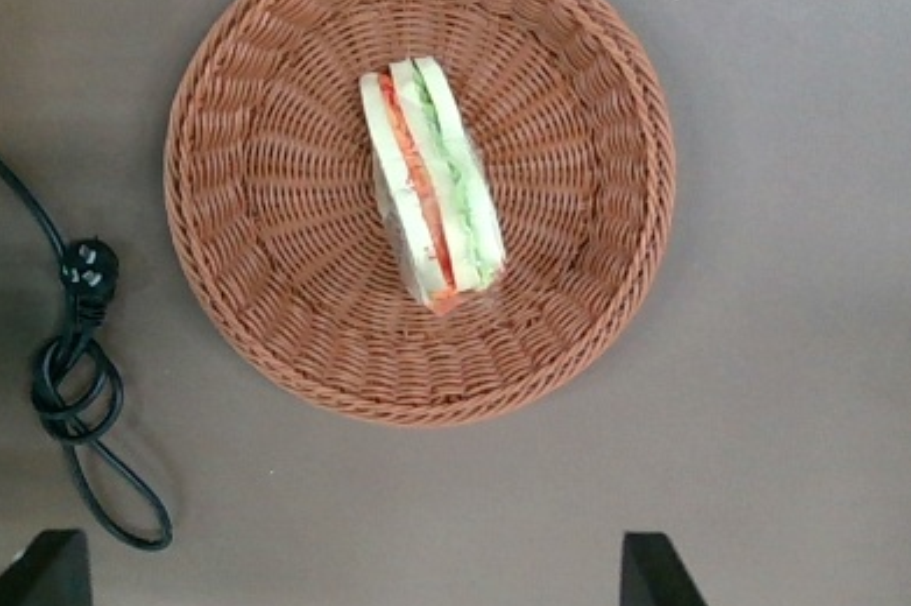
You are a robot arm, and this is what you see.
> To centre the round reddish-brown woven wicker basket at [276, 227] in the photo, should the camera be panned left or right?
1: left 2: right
1
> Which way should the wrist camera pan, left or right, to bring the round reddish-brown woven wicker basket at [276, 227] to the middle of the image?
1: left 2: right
1
